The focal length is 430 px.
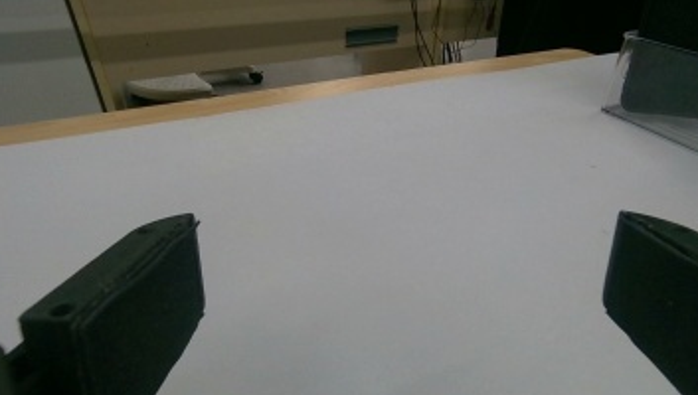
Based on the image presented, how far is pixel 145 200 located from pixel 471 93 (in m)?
0.332

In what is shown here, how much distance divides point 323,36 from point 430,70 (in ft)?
3.295

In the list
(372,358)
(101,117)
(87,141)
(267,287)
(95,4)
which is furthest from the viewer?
(95,4)

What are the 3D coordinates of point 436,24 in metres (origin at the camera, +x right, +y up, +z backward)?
(0.333, 0.661, -1.640)

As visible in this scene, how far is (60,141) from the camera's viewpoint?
352mm

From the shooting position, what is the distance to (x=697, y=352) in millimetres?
69

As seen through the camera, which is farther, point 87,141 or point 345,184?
point 87,141

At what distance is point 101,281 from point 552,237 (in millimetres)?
251

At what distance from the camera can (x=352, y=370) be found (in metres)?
0.182

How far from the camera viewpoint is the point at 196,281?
8.8cm

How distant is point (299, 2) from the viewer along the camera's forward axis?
1.389 meters

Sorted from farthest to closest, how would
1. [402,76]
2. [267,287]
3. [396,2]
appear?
[396,2], [402,76], [267,287]

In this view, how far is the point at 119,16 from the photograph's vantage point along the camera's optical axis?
1.206 meters

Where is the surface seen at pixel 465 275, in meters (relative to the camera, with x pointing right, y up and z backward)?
(0.063, -0.042, -0.230)

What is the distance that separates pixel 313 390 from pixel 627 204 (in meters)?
0.245

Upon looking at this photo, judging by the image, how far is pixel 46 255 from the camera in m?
0.239

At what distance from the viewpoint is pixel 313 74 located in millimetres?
2259

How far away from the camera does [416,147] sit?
0.351 meters

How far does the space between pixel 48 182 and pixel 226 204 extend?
5.17 inches

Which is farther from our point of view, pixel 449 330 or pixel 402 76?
pixel 402 76

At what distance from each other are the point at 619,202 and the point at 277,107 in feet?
0.974

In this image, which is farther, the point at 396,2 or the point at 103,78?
the point at 396,2

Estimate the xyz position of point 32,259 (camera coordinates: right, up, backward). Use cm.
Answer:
(-17.3, -3.4, -23.6)
